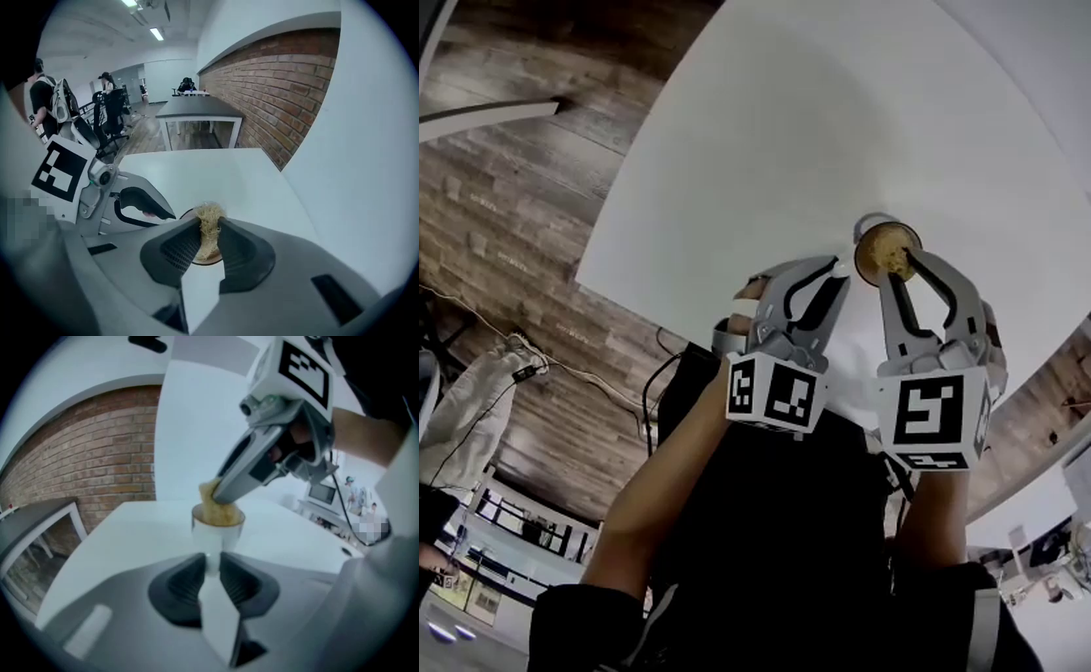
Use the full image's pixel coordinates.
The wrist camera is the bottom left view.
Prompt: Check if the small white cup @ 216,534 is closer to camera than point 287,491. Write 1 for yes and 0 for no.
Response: 1

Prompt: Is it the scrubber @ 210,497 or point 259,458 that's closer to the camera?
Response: Point 259,458.

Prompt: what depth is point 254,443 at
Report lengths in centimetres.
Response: 7.7 centimetres.

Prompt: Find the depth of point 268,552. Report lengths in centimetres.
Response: 18.0 centimetres.

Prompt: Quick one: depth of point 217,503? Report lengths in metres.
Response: 0.121 metres.

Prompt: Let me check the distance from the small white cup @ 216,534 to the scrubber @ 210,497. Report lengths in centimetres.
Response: 4.8 centimetres.

